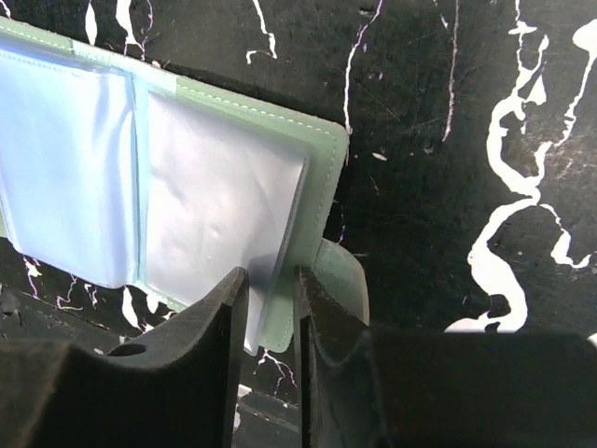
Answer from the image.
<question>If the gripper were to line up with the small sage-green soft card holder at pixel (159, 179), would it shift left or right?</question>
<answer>left</answer>
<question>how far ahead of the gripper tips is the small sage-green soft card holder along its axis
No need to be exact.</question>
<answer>3 cm</answer>
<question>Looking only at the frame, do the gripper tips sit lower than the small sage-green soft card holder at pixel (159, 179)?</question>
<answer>yes</answer>
